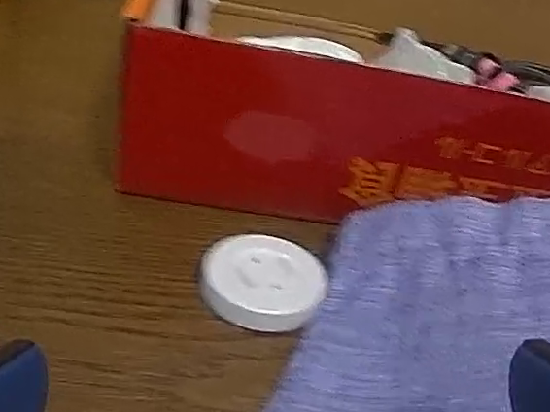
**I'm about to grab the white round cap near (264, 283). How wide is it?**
4.2 cm

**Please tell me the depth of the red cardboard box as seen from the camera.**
25.9 cm

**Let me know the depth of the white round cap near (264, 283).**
23.7 cm

